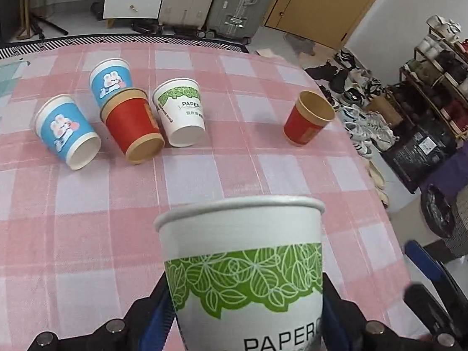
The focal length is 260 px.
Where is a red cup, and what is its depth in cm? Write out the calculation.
Location: (309, 118)
Edge pixels: (293, 105), (319, 132)
Size in pixels = sqrt((319 - 293)^2 + (132 - 105)^2) = 37 px
Real size ≈ 6.2 cm
Depth = focal length * real size / size in pixels = 260 * 6.2 / 37 = 43.6 cm
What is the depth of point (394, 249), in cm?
44.1
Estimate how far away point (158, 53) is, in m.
0.46
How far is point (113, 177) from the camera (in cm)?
30.8
